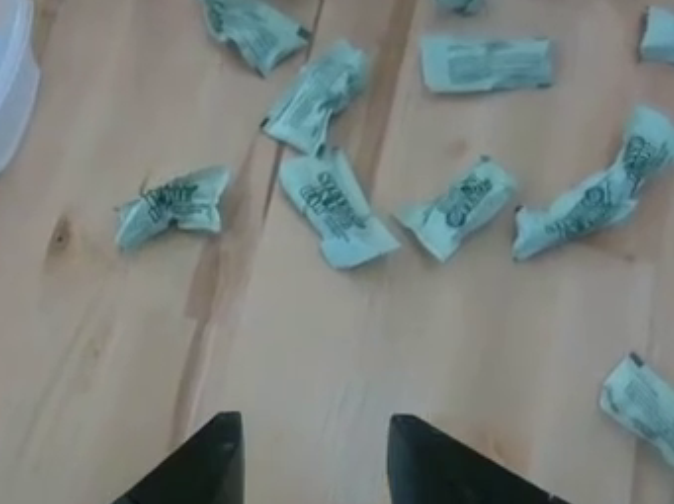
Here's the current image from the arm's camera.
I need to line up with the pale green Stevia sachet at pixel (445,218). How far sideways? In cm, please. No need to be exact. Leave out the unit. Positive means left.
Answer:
-7
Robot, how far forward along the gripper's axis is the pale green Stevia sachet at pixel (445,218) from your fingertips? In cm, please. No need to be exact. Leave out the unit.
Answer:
18
